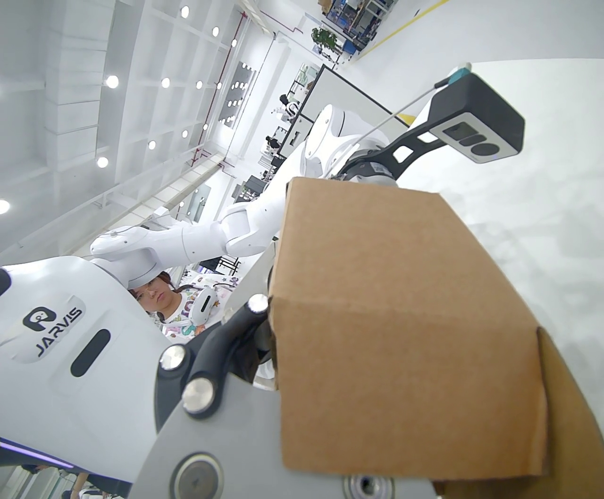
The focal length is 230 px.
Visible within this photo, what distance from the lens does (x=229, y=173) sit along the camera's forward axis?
19.457 feet

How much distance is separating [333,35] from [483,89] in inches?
209.44

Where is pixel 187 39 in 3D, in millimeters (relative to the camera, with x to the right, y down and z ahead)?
(-2268, -3964, 4340)

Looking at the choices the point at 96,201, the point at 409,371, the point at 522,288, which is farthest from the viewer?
the point at 96,201

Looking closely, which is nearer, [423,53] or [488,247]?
[488,247]

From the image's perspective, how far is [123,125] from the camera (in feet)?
13.69

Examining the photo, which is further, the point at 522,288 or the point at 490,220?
the point at 490,220

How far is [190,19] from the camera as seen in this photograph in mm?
4074

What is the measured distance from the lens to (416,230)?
0.09 metres

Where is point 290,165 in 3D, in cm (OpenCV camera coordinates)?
(-1.3, -11.4, 36.7)

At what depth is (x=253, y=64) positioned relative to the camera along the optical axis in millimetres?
5554

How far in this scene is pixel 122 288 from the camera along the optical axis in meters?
0.39

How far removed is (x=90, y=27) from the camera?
2754mm

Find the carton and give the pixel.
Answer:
[401, 322]

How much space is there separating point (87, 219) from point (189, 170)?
2694 millimetres

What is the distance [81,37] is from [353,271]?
487.7 cm

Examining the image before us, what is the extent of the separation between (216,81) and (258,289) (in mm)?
7337

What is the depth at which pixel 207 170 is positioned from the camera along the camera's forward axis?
238.26 inches
